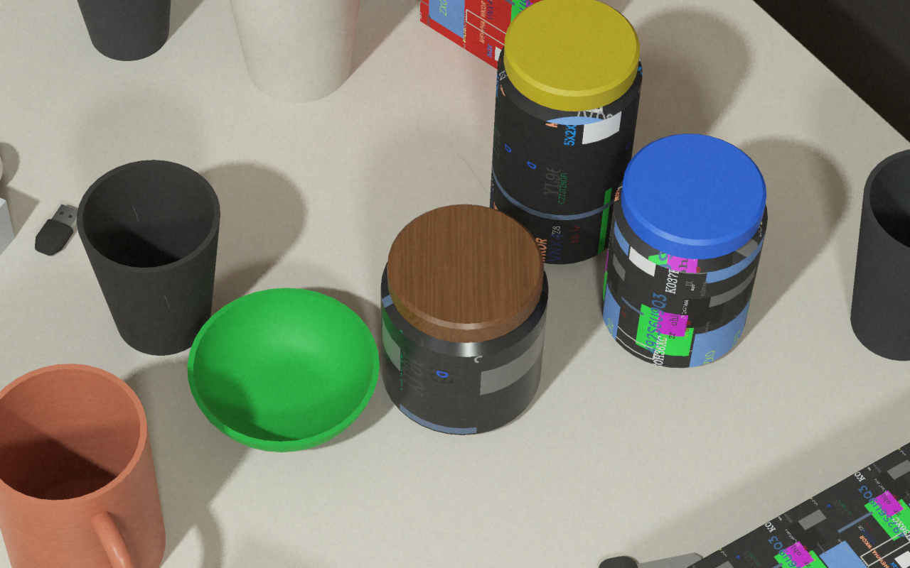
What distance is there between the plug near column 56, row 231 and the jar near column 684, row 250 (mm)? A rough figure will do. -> My estimate is 345 millimeters.
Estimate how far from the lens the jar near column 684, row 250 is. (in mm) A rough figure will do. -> About 1063 millimeters from the camera.
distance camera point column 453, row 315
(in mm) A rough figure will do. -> That's 1045 millimeters.
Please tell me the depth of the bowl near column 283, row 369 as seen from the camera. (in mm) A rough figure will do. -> The depth is 1135 millimeters.
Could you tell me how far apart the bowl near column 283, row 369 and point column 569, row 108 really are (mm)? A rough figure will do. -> Around 202 millimeters.
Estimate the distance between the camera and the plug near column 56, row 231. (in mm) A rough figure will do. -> About 1181 millimeters from the camera.
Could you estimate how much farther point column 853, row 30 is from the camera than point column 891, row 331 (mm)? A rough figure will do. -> Around 390 millimeters, I think.
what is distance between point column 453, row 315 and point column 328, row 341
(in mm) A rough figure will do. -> Close to 113 millimeters.
